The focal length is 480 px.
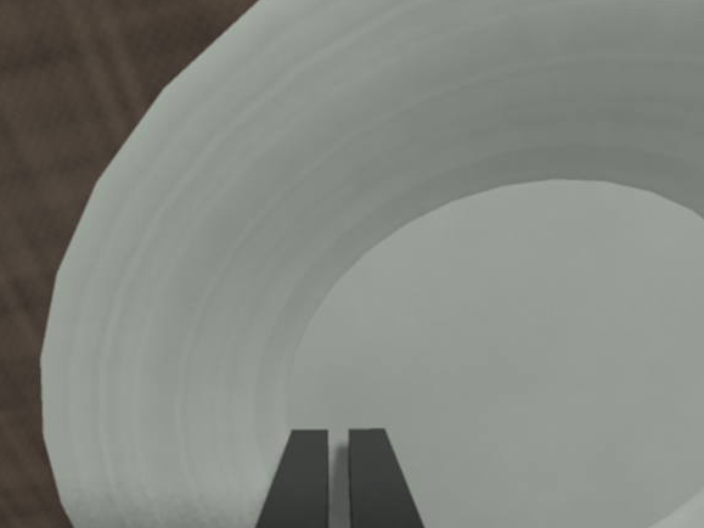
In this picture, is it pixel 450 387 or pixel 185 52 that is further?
pixel 450 387

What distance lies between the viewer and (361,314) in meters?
0.084

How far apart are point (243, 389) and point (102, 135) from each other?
48mm

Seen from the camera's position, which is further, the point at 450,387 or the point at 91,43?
the point at 450,387

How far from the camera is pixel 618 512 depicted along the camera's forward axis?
0.105 meters

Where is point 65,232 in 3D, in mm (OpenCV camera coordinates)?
(-49, -5, 81)

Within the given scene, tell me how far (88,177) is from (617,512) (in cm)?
12.5

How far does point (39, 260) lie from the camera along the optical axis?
83 mm

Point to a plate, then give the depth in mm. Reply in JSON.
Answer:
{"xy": [416, 273], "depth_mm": 81}

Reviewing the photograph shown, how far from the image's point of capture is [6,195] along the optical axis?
0.078 meters

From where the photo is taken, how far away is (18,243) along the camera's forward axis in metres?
0.081

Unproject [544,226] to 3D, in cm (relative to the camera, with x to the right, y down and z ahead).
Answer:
(3.1, -0.6, 7.9)

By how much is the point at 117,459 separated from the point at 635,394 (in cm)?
9.5

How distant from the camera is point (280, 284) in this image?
7.7cm

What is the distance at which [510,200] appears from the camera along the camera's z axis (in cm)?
7.7

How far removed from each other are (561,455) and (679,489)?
1.13 inches

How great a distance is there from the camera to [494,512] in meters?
0.104
